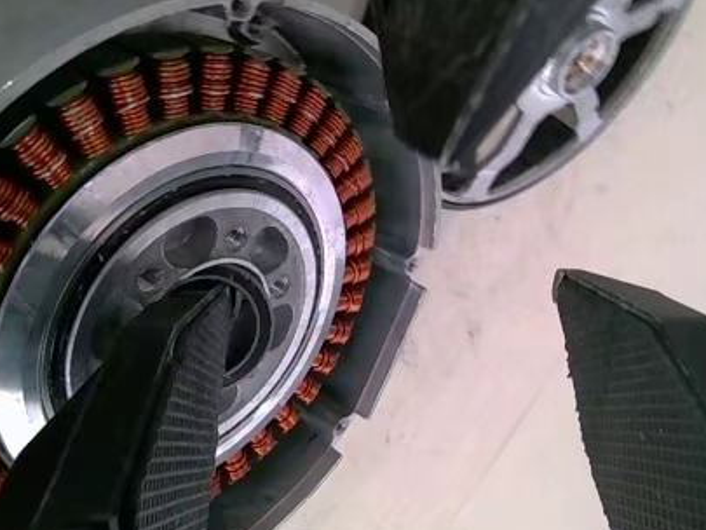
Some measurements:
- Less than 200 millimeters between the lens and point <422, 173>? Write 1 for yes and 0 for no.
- 1
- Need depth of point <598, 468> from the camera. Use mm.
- 89 millimeters.
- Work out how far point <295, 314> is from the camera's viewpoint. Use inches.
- 5.0 inches.
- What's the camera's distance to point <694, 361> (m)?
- 0.071 meters.
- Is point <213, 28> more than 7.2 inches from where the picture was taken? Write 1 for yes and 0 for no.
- 0
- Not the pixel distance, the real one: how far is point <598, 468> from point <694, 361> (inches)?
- 1.0 inches.
